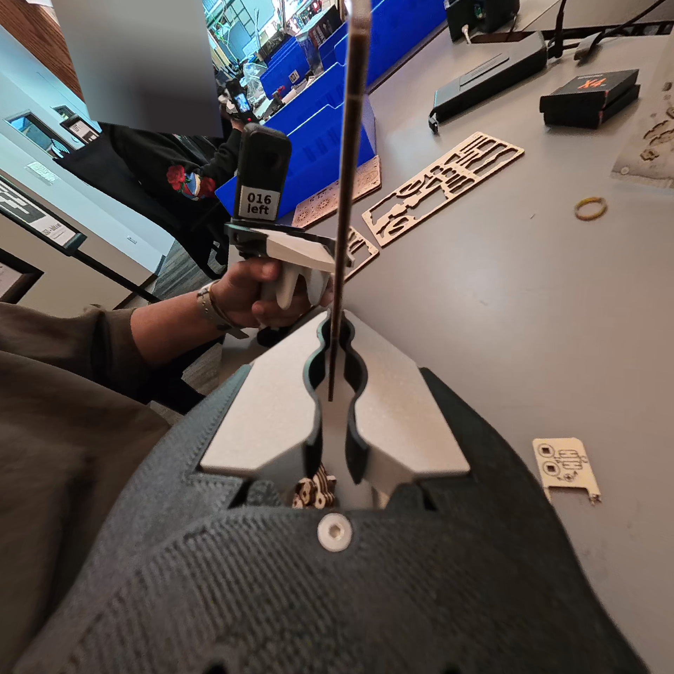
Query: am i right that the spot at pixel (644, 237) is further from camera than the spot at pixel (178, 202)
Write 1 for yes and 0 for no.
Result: 0
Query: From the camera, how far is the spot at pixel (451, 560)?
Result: 1.8 inches
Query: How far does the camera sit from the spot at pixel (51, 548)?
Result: 8.5 inches
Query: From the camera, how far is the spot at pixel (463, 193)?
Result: 11.8 inches
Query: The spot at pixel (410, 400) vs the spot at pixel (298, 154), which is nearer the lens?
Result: the spot at pixel (410, 400)
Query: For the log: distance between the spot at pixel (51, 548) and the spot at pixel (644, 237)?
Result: 18.8 inches
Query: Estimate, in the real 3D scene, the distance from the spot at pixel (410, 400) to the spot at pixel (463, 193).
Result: 11.8 inches
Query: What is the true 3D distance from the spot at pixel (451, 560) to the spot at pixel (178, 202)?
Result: 51.6 inches
